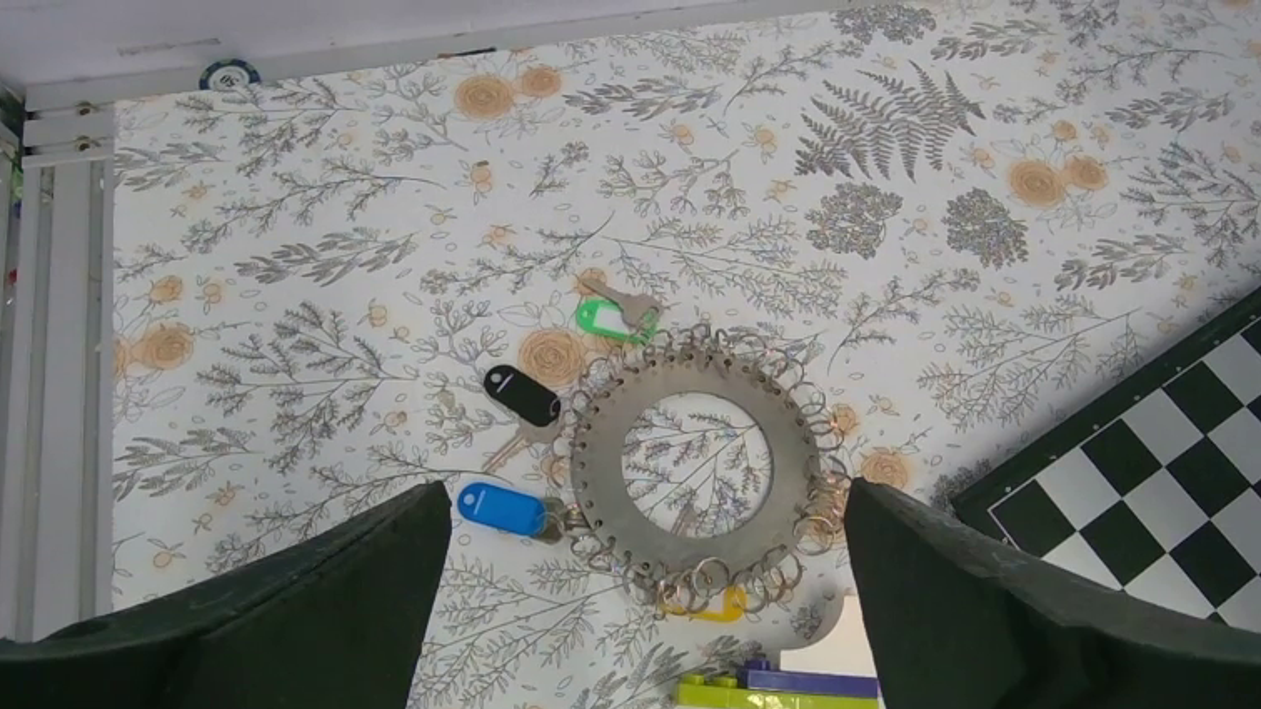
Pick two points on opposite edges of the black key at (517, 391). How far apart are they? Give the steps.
Actual span ≈ 5.0 cm
Endpoints: (486, 372), (558, 418)
Span in the image = √((558 - 486)² + (418 - 372)²) = 85 px
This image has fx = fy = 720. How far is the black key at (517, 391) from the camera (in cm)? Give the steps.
Depth = focal length × actual span / span in the image = 720 × 5.0 / 85 = 42.4 cm
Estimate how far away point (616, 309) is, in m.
0.439
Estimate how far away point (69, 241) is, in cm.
43.6
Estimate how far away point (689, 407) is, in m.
0.421
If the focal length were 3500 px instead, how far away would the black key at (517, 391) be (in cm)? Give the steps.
Depth = focal length × actual span / span in the image = 3500 × 5.0 / 85 = 205.9 cm
